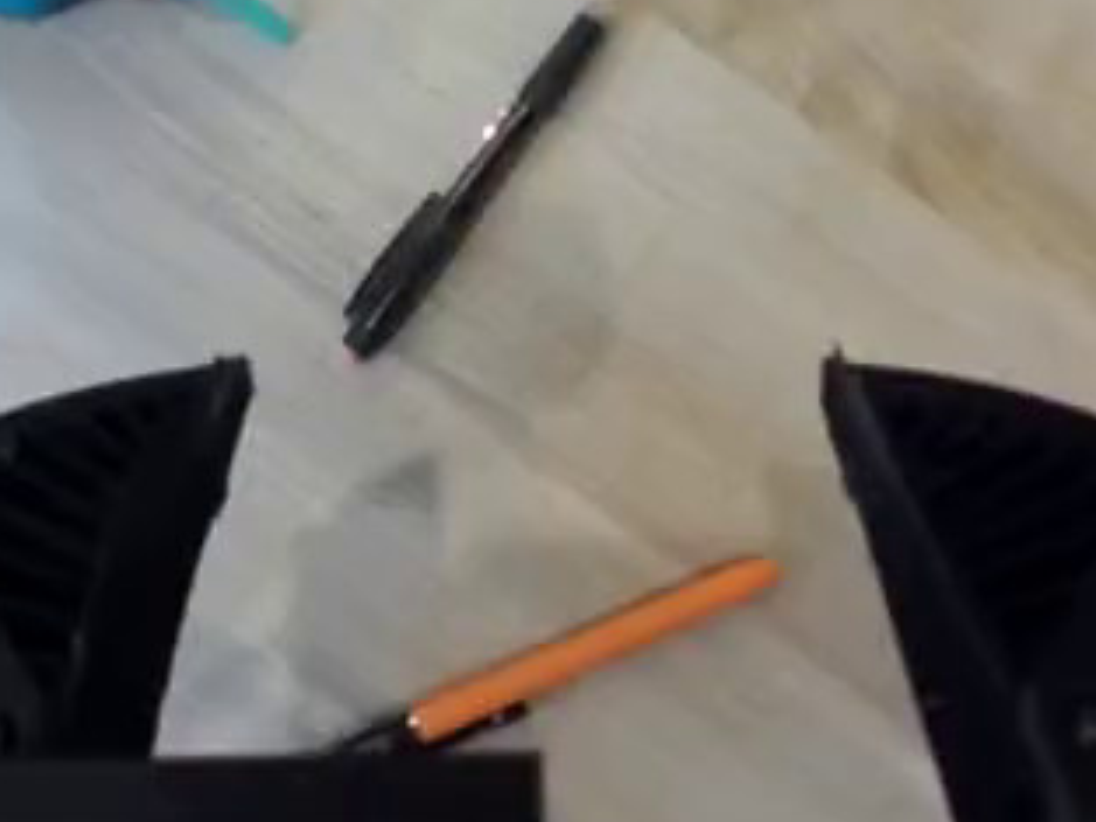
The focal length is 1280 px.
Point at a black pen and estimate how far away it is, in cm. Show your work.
Pixel: (481, 187)
Endpoints: (349, 347), (596, 7)
Size in pixels = √((596 - 349)² + (347 - 7)²) = 420 px
Actual size ≈ 13.0 cm
Depth = focal length · actual size / size in pixels = 1280 · 13.0 / 420 = 39.6 cm
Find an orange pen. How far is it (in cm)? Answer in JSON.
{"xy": [583, 655], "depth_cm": 37.0}
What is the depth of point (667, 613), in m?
0.373
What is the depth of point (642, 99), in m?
0.406
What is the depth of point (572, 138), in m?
0.402
